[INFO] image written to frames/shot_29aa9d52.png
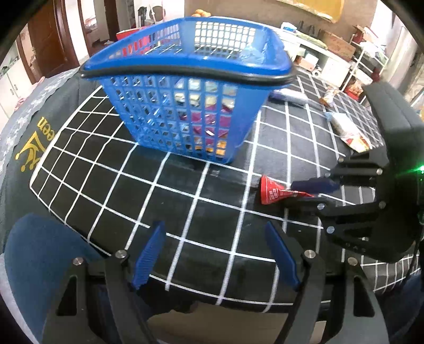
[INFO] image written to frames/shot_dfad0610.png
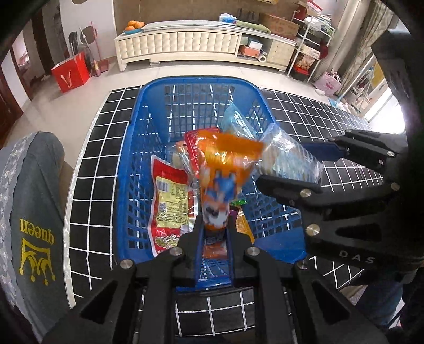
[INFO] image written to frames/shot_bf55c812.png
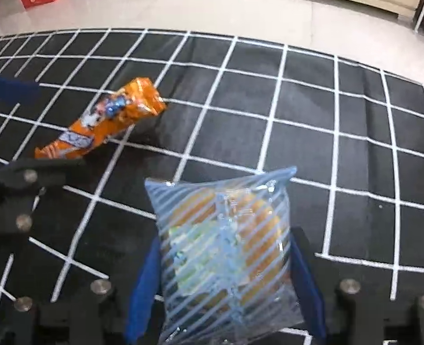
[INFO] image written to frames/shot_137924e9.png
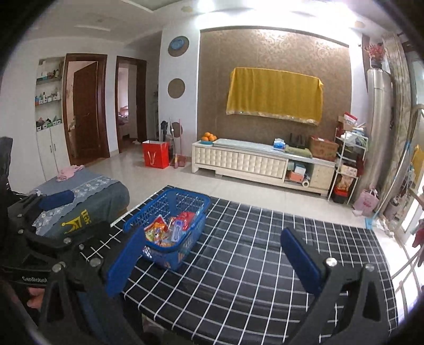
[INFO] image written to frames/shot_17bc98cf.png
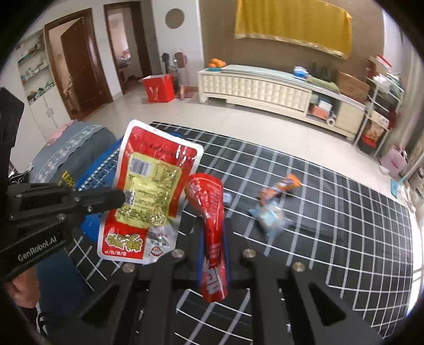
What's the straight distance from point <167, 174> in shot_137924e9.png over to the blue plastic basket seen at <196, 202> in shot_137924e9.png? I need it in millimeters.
1577 millimeters
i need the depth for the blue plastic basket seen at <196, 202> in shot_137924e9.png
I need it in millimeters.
565 millimeters
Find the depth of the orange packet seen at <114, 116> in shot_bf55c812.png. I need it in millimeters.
182 millimeters
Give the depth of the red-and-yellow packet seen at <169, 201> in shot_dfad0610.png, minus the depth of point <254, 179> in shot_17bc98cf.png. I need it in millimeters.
-183 millimeters
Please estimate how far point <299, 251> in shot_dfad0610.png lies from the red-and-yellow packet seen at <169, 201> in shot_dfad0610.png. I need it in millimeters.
171 millimeters
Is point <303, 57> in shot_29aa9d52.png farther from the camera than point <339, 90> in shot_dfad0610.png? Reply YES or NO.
NO
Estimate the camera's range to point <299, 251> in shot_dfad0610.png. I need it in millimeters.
122 millimeters
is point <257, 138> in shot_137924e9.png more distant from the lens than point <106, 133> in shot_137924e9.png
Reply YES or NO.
NO
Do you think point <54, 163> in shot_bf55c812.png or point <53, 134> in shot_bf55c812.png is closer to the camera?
Point <54, 163> in shot_bf55c812.png
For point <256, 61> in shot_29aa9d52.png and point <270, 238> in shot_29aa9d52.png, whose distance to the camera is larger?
Point <256, 61> in shot_29aa9d52.png
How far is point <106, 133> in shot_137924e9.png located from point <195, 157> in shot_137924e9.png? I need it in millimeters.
1956 millimeters
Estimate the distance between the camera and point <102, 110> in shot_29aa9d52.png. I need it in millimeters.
229 millimeters
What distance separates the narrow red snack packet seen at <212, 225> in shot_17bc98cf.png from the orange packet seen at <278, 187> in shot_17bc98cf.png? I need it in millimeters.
280 millimeters
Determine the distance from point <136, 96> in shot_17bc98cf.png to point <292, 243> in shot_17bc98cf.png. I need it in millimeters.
2811 millimeters
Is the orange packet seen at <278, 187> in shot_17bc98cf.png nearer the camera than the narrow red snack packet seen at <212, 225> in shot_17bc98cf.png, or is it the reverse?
The narrow red snack packet
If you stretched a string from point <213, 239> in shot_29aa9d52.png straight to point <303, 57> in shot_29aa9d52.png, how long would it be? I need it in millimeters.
1760 millimeters
